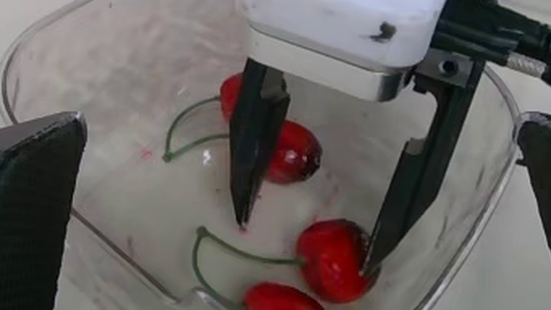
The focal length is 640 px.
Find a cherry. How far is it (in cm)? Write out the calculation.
Location: (330, 246)
Edge pixels: (326, 221), (346, 303)
Size in the image = sqrt((346 - 326)^2 + (303 - 221)^2) = 84 px
Actual size: about 3.0 cm
Distance from the camera = focal length * actual size / size in the image = 640 * 3.0 / 84 = 22.9 cm
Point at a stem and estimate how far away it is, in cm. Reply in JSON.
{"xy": [168, 157], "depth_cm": 27.5}
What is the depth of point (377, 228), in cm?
22.4
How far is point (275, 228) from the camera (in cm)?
25.9
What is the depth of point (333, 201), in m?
0.27
